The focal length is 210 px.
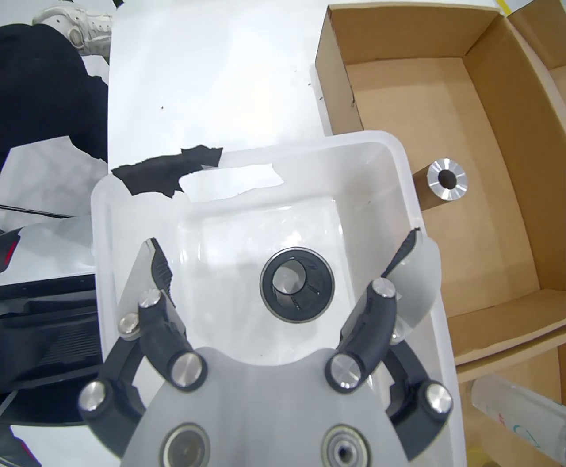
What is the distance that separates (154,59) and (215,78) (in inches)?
3.38

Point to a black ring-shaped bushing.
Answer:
(295, 283)

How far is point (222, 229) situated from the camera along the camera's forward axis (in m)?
0.220

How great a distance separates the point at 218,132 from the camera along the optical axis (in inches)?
9.40

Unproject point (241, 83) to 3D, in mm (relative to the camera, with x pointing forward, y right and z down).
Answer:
(250, -40, -166)

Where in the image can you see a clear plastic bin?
(307, 168)

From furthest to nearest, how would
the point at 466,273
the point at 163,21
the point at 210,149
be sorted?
the point at 163,21
the point at 466,273
the point at 210,149

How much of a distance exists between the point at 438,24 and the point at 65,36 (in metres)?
0.566

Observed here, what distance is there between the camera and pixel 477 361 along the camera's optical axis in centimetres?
13.7

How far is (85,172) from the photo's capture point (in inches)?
31.65

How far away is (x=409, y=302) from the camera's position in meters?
0.082

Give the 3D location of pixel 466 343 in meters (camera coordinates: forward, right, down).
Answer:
(0.147, 0.146, 0.092)

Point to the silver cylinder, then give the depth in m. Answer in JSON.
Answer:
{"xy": [444, 181], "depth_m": 0.179}

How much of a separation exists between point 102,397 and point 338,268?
0.192 metres

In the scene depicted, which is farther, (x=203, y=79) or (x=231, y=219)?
(x=203, y=79)

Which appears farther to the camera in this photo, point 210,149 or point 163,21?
point 163,21

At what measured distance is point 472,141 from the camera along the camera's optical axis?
0.231 metres

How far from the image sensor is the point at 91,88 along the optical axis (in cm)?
33.3

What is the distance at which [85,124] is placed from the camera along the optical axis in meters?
0.346

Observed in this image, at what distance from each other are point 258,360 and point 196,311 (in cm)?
7.6
